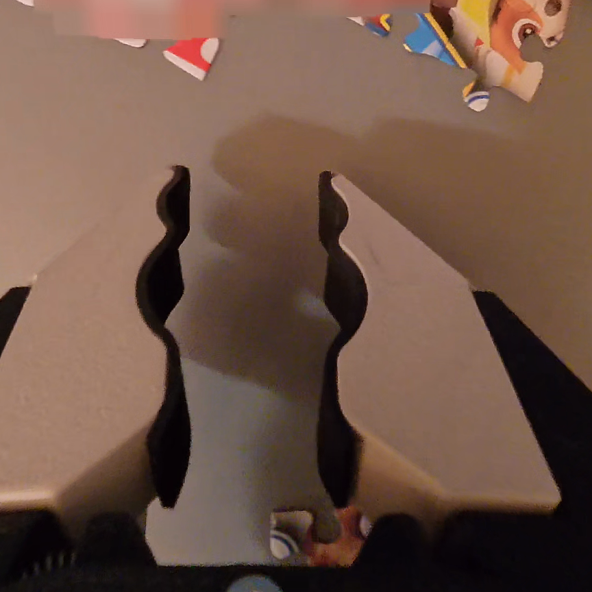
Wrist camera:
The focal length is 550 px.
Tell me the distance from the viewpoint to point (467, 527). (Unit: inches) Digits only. 2.6
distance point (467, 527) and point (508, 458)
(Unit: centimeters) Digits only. 1.0
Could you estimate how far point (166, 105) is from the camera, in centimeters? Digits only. 16.1
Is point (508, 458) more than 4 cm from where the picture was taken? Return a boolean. True
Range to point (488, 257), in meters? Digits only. 0.181
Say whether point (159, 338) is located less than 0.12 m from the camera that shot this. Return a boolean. True
